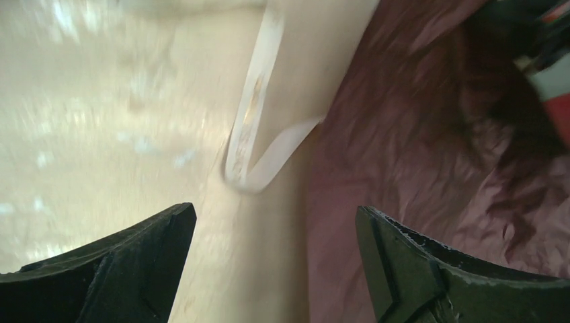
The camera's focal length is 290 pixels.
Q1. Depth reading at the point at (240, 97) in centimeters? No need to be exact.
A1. 30cm.

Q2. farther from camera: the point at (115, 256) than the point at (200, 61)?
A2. No.

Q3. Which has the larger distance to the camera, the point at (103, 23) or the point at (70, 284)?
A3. The point at (103, 23).

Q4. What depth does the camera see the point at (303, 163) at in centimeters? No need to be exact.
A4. 34cm.

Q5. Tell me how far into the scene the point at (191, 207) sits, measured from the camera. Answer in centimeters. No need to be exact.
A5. 14cm.

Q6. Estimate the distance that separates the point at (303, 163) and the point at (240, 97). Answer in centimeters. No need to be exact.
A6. 10cm.

